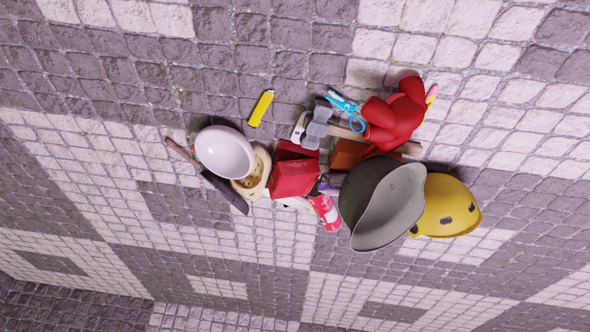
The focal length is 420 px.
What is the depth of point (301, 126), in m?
1.100
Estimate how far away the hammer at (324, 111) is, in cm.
106.2
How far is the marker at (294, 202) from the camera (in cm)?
143.5
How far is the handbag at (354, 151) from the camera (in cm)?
114.9
